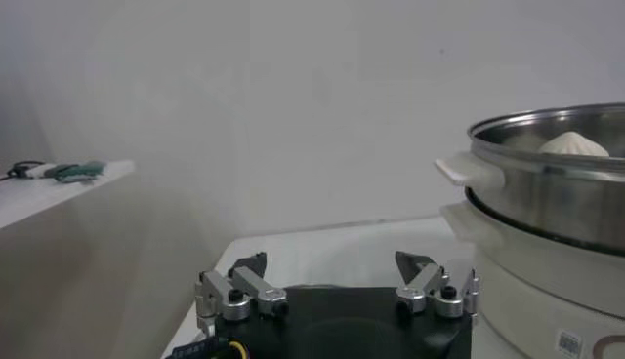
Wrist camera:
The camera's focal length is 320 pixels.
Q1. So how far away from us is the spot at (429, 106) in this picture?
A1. 60.4 centimeters

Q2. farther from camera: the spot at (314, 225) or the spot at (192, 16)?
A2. the spot at (314, 225)

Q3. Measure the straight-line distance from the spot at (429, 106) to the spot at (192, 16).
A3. 46.2 centimeters

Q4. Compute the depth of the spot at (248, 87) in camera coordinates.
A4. 60.3 centimeters

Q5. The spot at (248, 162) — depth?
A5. 64.8 centimeters

